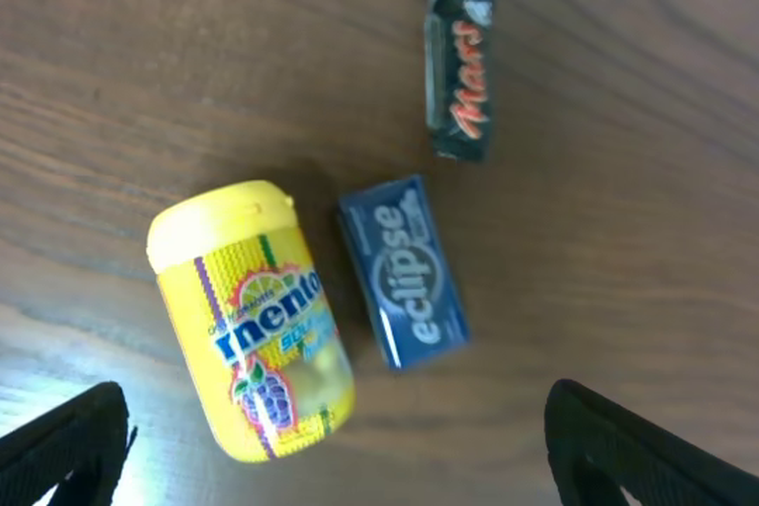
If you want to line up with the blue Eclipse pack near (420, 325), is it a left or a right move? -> That's right.
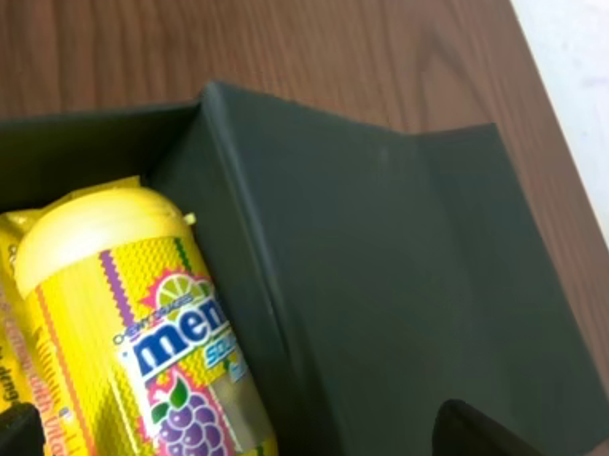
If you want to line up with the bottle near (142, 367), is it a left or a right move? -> That's left.
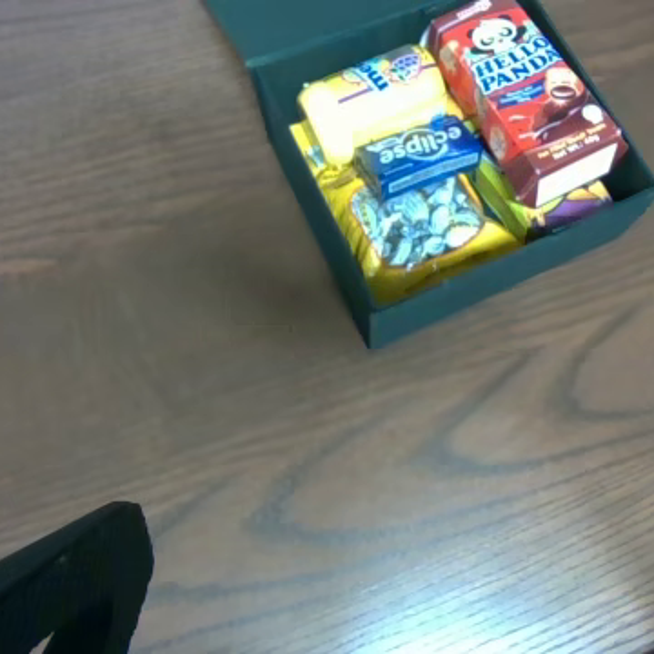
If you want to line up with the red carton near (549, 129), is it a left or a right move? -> That's right.
